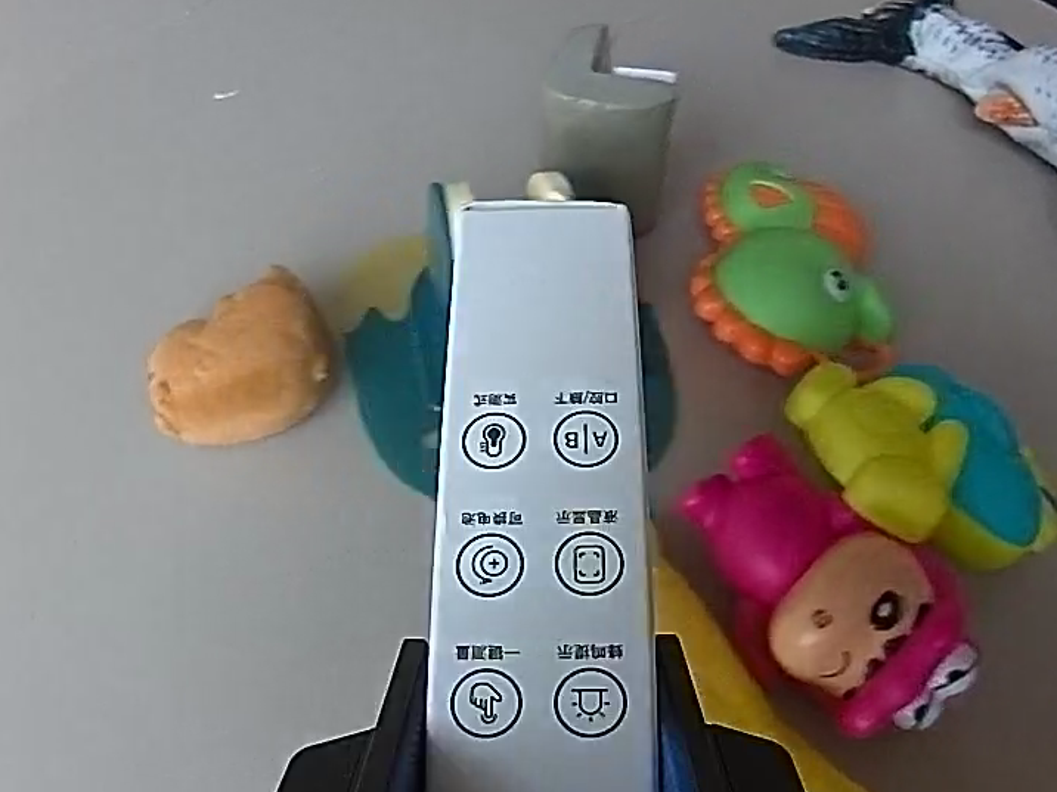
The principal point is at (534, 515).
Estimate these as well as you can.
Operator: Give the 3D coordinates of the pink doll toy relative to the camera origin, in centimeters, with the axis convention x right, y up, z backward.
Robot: (5.7, -2.7, -15.4)
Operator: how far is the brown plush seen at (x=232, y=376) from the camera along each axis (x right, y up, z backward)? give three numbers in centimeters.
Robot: (-6.8, 2.0, -19.1)
